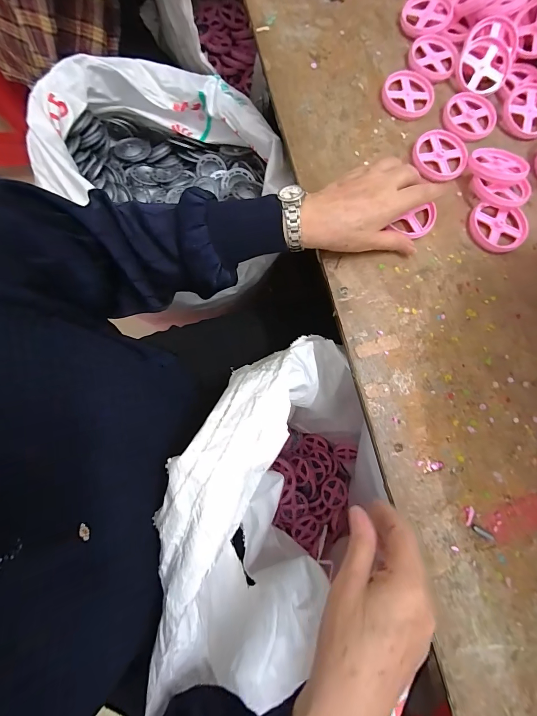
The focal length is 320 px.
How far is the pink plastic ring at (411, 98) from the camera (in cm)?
40.4
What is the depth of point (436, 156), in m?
0.38
